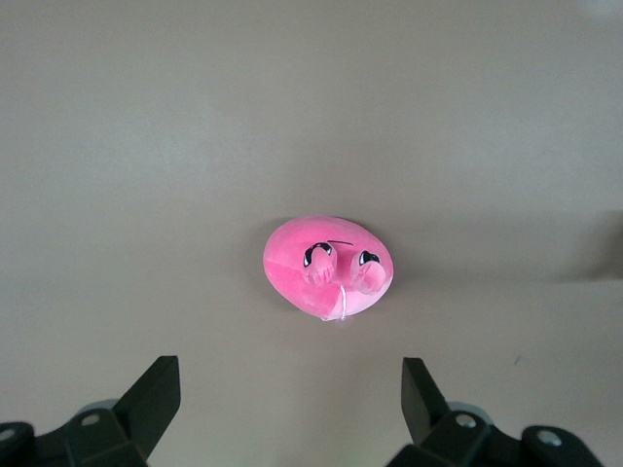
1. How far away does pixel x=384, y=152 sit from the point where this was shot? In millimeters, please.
612 millimeters.
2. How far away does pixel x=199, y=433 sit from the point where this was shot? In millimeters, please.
677 millimeters.
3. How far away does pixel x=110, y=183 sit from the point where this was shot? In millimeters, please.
612 millimeters.
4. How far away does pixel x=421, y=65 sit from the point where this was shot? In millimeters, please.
593 millimeters.
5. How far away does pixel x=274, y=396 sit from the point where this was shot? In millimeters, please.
669 millimeters.
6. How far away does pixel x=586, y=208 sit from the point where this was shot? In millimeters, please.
631 millimeters.
